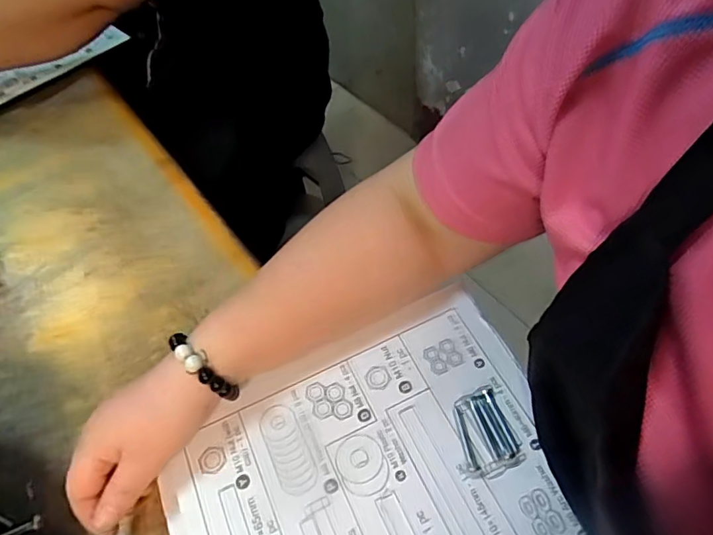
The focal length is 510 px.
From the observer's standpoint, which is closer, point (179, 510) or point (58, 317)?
point (179, 510)

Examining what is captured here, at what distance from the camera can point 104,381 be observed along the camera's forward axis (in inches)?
16.19

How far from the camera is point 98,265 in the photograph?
48.6 centimetres

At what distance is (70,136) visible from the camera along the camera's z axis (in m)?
0.623

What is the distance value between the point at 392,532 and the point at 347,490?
0.036 m

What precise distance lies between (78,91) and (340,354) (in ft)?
1.822

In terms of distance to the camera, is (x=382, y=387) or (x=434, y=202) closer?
(x=434, y=202)

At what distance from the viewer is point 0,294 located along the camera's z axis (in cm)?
47.4

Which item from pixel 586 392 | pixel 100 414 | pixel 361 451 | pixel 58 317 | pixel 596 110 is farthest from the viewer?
pixel 58 317

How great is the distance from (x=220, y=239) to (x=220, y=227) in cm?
1.6

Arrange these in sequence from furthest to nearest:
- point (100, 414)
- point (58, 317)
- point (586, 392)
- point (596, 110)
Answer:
1. point (58, 317)
2. point (100, 414)
3. point (586, 392)
4. point (596, 110)

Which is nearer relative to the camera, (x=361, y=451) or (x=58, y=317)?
(x=361, y=451)

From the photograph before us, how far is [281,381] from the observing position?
0.359 m

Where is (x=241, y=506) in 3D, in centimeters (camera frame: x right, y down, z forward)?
(-7.1, 14.9, 31.8)

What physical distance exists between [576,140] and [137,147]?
500 millimetres

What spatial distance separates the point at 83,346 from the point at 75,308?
0.045 metres

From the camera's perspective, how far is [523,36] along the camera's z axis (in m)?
0.258

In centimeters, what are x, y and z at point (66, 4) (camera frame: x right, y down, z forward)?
(-32.5, -29.4, 57.0)

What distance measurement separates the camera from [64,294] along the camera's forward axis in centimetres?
47.0

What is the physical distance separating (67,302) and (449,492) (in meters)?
0.370

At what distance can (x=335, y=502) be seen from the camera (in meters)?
0.316

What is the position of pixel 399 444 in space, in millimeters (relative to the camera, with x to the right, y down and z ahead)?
(28, 116, 332)

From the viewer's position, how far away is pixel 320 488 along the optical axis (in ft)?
1.053
